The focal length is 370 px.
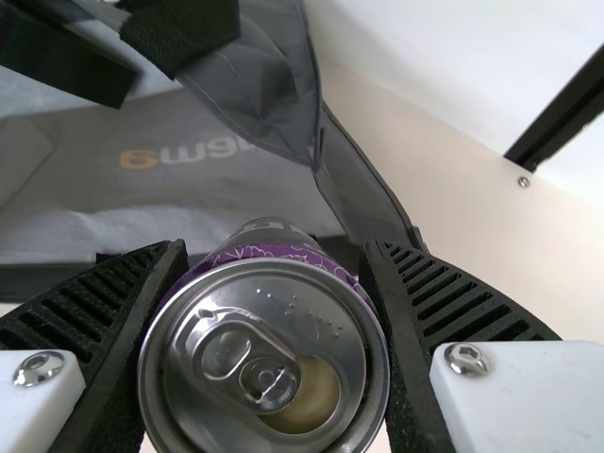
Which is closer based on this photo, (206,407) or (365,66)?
(206,407)

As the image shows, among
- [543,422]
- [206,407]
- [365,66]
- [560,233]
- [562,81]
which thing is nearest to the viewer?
[543,422]

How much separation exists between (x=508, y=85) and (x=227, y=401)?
426mm

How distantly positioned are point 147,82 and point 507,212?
40.2 centimetres

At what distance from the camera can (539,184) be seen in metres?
0.444

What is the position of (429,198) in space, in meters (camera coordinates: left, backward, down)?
(-0.150, -0.437, -0.032)

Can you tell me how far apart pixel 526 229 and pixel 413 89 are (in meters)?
0.216

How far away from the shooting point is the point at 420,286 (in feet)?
0.307

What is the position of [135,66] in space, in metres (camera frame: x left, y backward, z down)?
(0.088, -0.193, -0.084)

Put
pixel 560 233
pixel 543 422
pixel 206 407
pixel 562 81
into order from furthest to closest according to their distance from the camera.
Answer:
1. pixel 560 233
2. pixel 562 81
3. pixel 206 407
4. pixel 543 422

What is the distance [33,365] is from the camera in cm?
6.4

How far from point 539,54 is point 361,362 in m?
0.385

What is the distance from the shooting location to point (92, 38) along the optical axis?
17.7 centimetres

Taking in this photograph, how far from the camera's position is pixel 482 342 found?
0.067 metres

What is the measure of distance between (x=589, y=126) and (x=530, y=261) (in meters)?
0.149

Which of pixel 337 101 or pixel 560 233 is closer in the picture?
pixel 560 233

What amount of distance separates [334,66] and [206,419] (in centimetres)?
50.9

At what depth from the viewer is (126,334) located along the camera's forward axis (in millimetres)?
77

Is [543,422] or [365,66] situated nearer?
[543,422]

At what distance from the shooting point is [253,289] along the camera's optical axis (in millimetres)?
84

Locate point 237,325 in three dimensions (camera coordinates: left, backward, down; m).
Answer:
(0.014, -0.080, 0.021)

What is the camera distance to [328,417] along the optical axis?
81 millimetres

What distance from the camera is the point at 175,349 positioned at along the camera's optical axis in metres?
0.081
